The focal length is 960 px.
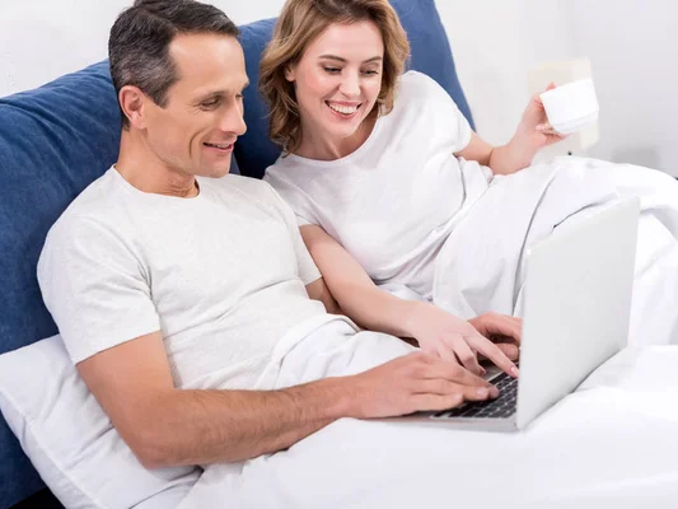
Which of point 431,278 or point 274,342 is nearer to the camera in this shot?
point 274,342

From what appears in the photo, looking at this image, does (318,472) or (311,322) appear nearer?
(318,472)

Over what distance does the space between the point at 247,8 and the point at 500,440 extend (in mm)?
1728

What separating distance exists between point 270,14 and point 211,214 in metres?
1.25

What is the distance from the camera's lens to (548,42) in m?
4.20

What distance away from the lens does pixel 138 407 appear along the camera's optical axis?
1.31m

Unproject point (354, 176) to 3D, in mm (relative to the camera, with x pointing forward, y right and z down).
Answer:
(1987, 31, -161)

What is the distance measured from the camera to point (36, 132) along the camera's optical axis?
155cm

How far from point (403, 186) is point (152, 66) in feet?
2.24

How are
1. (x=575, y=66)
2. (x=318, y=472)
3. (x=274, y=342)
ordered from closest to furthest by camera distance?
(x=318, y=472), (x=274, y=342), (x=575, y=66)

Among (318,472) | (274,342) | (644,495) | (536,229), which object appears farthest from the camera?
(536,229)

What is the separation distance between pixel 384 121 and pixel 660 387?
1.04 m

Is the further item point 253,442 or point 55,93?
point 55,93

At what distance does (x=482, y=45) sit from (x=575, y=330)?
2.79 metres

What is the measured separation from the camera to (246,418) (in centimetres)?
134

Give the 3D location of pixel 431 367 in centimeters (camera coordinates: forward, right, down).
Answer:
(136, 13, 16)

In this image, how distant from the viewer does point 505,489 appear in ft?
3.72

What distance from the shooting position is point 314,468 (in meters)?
1.28

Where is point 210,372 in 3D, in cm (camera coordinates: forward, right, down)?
(149, -20, 18)

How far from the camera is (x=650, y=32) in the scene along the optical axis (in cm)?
411

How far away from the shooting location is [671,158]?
13.8 feet

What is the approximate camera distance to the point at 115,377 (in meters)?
1.33

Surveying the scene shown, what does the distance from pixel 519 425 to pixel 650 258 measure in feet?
2.27
